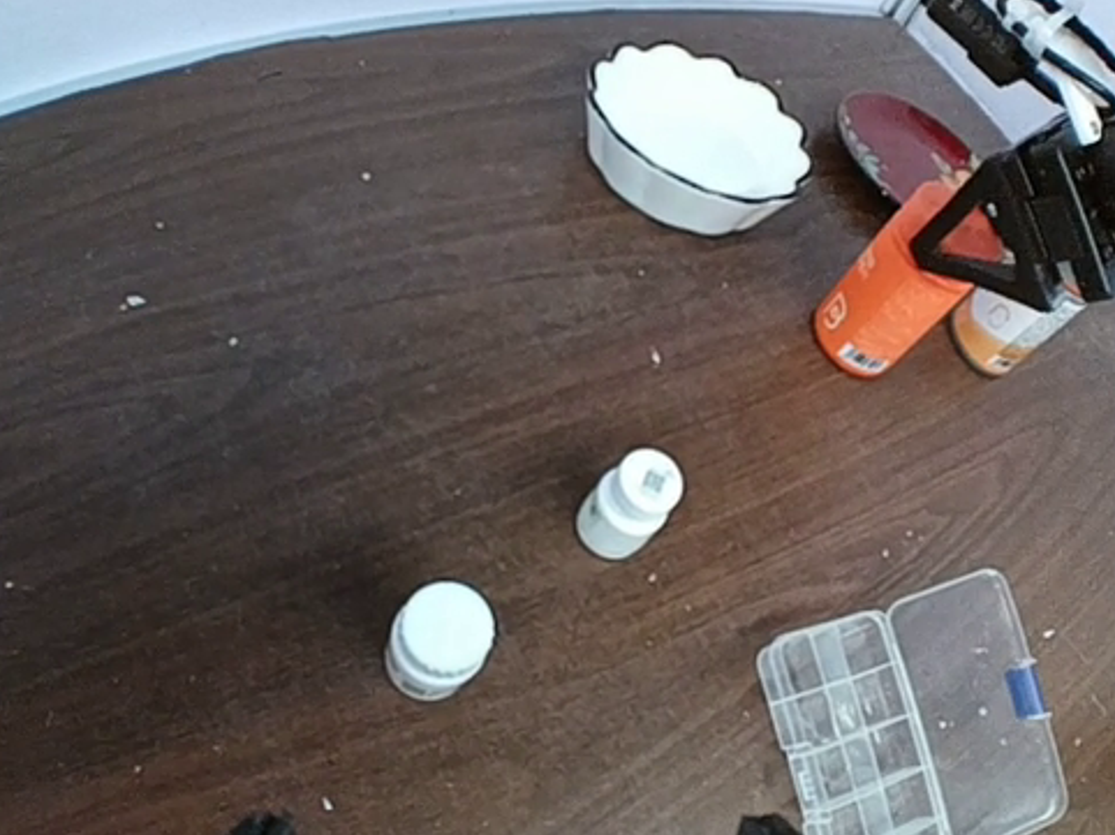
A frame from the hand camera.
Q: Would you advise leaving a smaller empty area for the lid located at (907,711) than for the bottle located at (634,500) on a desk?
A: no
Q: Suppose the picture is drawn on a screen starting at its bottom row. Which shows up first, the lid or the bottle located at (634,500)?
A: the lid
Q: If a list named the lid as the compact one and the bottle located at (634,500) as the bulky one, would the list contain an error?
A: yes
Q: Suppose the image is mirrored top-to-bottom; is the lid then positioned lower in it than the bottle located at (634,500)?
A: no
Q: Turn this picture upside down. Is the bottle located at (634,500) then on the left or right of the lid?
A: right
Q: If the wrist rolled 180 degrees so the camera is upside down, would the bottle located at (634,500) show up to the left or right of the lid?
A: right
